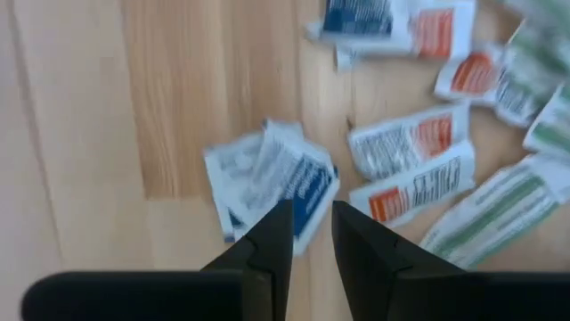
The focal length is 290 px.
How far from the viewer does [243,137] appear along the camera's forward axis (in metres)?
0.138

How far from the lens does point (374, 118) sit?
14.2 centimetres

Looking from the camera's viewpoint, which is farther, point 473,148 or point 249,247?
point 473,148

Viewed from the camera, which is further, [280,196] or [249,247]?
[280,196]

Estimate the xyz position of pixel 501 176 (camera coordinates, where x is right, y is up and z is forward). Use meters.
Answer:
(0.111, -0.008, 0.147)

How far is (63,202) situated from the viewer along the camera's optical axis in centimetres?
13.9

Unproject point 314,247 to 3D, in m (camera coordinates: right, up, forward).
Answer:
(0.015, -0.044, 0.148)

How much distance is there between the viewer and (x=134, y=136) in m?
0.138

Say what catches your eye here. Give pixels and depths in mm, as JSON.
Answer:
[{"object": "blue-marked sachet", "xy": [284, 185], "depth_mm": 137}]

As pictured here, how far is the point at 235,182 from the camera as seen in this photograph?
0.451 feet

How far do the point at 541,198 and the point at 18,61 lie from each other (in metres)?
0.262

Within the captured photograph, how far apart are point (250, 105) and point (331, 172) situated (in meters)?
0.051

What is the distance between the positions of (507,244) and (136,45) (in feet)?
0.696

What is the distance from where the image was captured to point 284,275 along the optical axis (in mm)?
74

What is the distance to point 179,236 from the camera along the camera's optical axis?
144 millimetres

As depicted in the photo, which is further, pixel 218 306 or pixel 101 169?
pixel 101 169

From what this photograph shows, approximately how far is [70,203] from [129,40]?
8.3 cm

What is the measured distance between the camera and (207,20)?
131 millimetres
